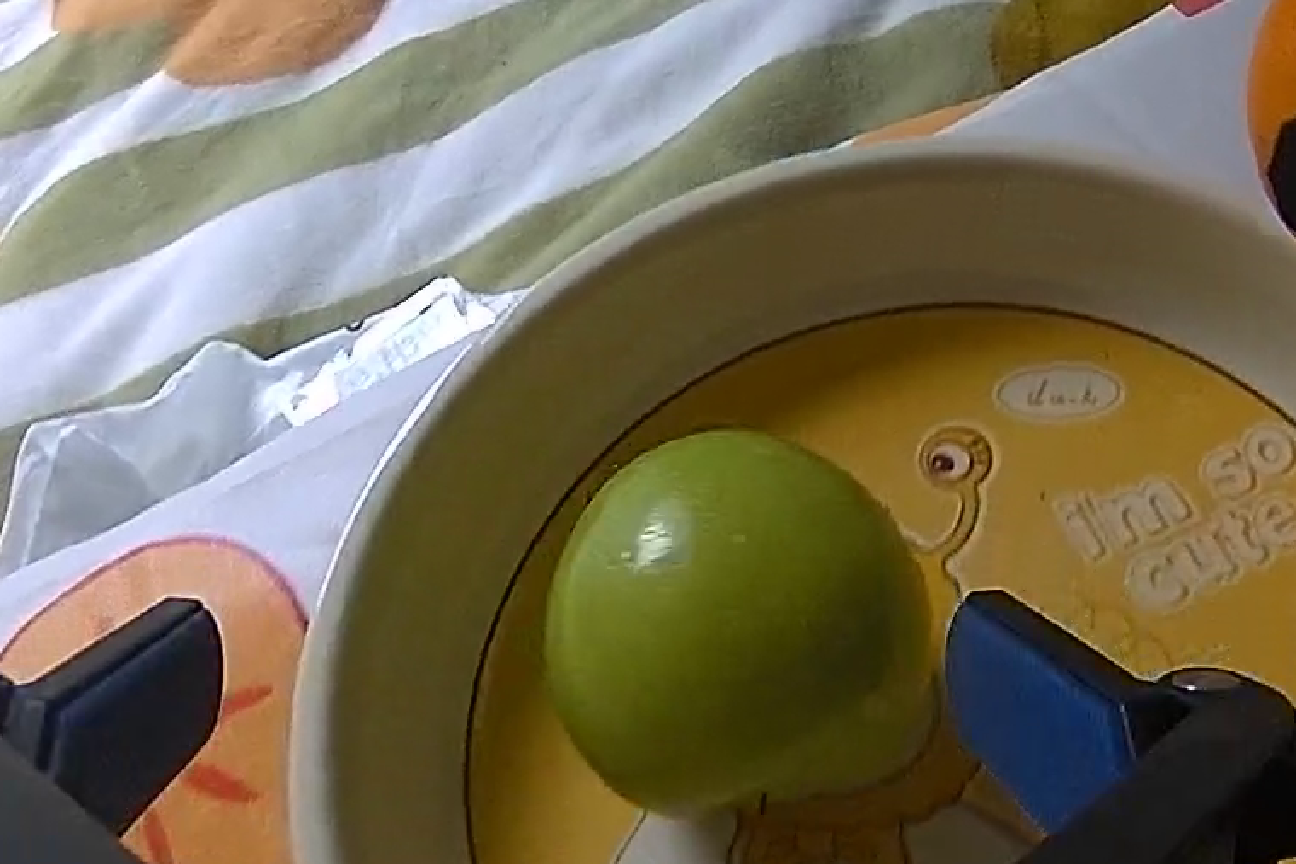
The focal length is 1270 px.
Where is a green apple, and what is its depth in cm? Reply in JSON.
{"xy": [737, 621], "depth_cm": 15.3}
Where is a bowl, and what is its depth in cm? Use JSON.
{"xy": [947, 203], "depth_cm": 22.5}
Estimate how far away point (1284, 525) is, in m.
0.194
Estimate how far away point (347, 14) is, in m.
0.637
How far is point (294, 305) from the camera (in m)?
0.520
